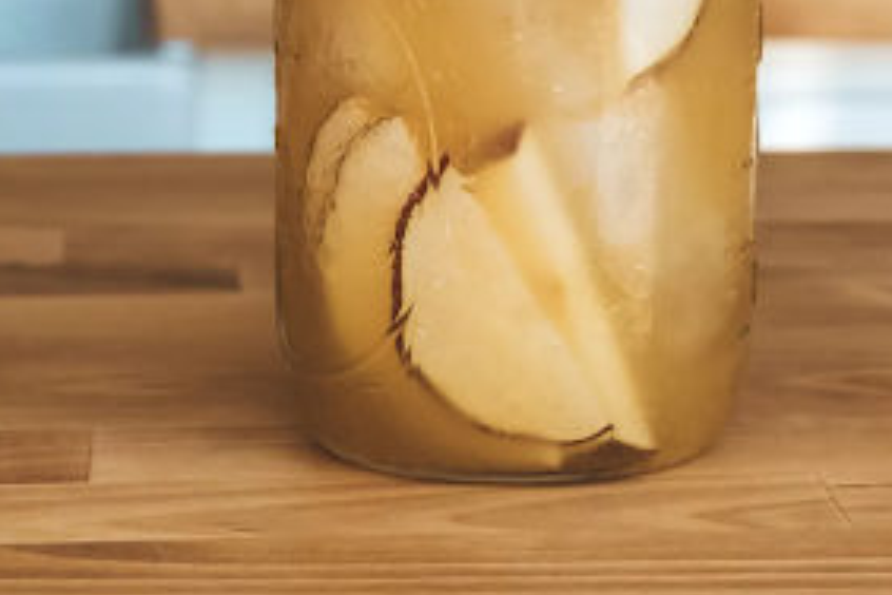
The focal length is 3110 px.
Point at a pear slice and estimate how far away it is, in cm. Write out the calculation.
Location: (564, 280)
Opposite edges: (507, 159), (646, 447)
Size in the image = √((646 − 507)² + (447 − 159)²) = 320 px
Actual size ≈ 5.1 cm
Distance = focal length × actual size / size in the image = 3110 × 5.1 / 320 = 49.6 cm
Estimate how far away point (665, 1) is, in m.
0.509
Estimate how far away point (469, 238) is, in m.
0.498
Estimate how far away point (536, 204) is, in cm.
50.0
